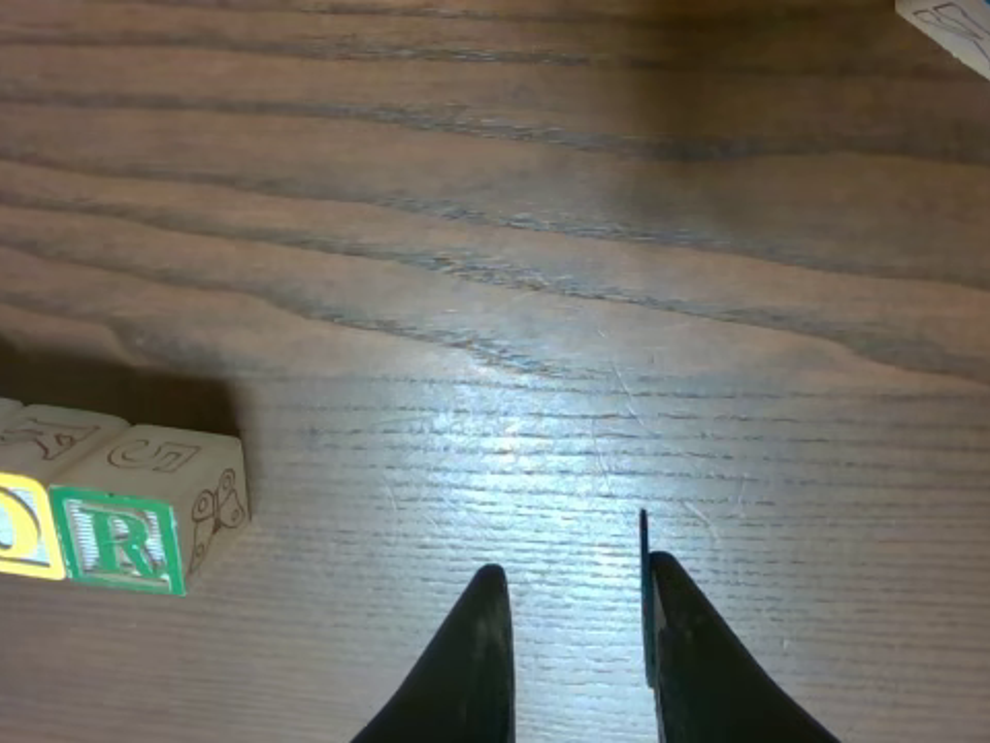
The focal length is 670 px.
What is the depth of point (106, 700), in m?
0.222
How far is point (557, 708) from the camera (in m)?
0.203
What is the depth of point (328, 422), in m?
0.171
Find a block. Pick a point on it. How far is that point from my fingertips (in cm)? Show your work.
Where the fingertips would meet: pixel (557, 614), depth ≈ 9.5 cm
Block: pixel (149, 502), depth ≈ 14.9 cm
Ahead = object depth - fingertip depth = 14.9 - 9.5 = 5.4 cm
Right of the fingertips ≈ -9.1 cm
Down from the fingertips ≈ -0.5 cm
Straight-line distance = √(ahead² + right² + down²) = √(5.4² + (-9.1)² + (-0.5)²) = 10.6 cm
